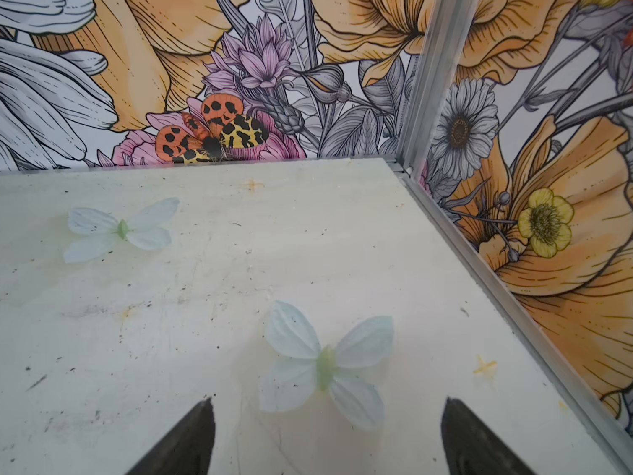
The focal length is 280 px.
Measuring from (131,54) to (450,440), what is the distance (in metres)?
0.437

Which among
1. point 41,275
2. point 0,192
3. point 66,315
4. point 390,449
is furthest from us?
point 0,192

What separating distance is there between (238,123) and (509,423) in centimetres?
42.9

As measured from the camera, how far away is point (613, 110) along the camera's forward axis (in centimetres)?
22.4

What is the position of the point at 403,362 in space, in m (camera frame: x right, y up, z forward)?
(0.067, -0.090, 0.207)

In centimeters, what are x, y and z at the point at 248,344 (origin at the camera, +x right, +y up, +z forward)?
(-5.1, -7.6, 21.1)

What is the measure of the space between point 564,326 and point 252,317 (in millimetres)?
305

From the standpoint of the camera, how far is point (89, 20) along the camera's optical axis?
316 millimetres

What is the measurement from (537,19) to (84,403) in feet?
1.573

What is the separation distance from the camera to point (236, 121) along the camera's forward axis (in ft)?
1.341

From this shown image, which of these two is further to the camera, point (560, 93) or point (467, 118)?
point (467, 118)

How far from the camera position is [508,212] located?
1.061 ft

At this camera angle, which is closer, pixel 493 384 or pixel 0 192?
pixel 493 384

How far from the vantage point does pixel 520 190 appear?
1.006ft

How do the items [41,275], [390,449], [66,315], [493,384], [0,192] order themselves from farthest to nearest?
[0,192] > [41,275] > [66,315] > [493,384] > [390,449]

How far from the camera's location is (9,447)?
159 millimetres

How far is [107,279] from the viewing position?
0.247m

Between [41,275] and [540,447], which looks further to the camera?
[41,275]

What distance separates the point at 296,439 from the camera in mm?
168

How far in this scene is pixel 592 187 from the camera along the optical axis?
0.785 ft

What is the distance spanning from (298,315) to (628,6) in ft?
1.101

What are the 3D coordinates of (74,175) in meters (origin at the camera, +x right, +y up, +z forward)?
(-0.288, 0.068, 0.356)

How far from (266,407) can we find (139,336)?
0.109 m
